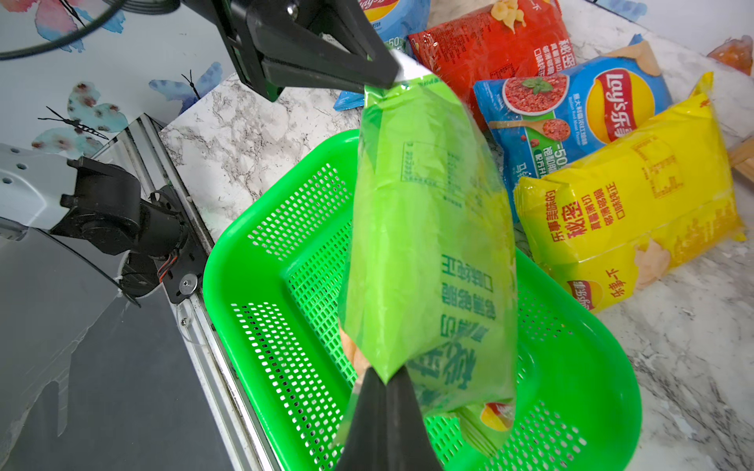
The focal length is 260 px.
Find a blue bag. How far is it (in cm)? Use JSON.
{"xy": [579, 110], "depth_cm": 28.9}
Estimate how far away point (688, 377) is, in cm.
26.6
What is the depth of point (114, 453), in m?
0.34
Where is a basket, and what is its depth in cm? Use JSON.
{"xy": [219, 265], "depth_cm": 28.8}
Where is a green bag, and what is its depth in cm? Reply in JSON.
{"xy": [428, 228], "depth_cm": 9.5}
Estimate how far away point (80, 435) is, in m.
0.36
